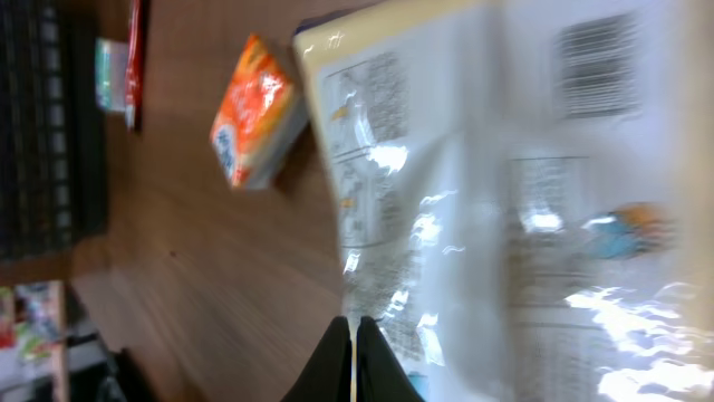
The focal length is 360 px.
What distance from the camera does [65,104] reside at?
482 millimetres

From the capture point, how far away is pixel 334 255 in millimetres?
200

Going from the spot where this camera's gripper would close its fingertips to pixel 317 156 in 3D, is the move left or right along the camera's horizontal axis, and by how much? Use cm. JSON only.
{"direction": "left", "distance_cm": 2.0}

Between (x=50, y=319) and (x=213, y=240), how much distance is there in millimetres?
1903

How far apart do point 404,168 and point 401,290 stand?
0.179 ft

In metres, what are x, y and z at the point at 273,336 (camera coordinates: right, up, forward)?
(-0.055, -0.094, 0.248)

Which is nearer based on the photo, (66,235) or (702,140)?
(702,140)

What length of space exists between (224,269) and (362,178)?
0.175 metres

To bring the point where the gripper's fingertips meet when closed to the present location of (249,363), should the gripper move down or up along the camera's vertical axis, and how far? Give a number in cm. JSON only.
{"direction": "down", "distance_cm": 8.9}

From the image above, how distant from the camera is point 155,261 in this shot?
40.2 cm

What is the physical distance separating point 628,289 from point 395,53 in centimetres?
11.9

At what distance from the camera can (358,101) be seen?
0.536 ft

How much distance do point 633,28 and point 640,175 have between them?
43mm

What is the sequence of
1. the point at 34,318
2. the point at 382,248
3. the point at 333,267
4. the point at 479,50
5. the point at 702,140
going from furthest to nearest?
1. the point at 34,318
2. the point at 333,267
3. the point at 382,248
4. the point at 479,50
5. the point at 702,140

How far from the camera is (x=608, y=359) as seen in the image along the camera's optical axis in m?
0.115

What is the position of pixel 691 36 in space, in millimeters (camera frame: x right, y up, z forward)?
(91, 44, 97)

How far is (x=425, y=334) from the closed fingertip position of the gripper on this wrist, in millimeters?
69

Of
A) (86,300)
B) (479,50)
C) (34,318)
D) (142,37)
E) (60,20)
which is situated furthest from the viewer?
(34,318)

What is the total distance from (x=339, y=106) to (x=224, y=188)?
148 millimetres

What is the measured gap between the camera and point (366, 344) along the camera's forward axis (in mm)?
75

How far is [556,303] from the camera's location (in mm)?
125

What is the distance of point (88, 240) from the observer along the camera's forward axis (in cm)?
63.5

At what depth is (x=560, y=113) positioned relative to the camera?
11.9 centimetres

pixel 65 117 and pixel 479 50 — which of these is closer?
pixel 479 50

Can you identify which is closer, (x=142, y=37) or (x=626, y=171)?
(x=626, y=171)

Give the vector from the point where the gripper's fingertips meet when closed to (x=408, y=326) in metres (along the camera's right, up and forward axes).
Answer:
(0.024, -0.020, 0.064)

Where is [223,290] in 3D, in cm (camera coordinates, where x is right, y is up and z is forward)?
(-10.6, -7.4, 29.4)
